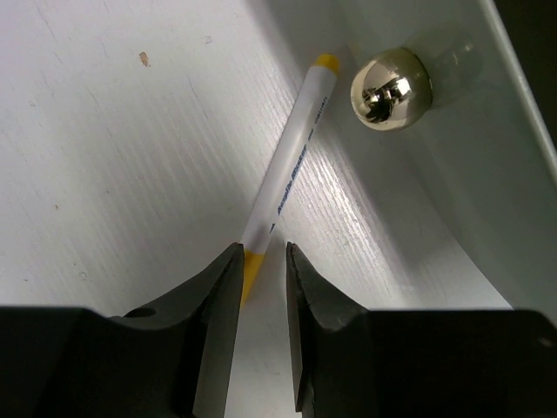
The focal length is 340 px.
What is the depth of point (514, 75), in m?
0.064
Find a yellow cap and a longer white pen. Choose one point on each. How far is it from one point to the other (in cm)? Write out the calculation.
Yellow cap: pixel (329, 61), depth ≈ 14.5 cm
Longer white pen: pixel (319, 82), depth ≈ 14.8 cm
Offset across the image ≈ 0.9 cm
Depth offset = 14.8 - 14.5 = 0.3 cm
Distance = √(offset across the image² + depth offset²) = √(0.9² + 0.3²) = 0.9 cm
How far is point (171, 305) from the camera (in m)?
0.082
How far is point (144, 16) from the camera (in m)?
0.149
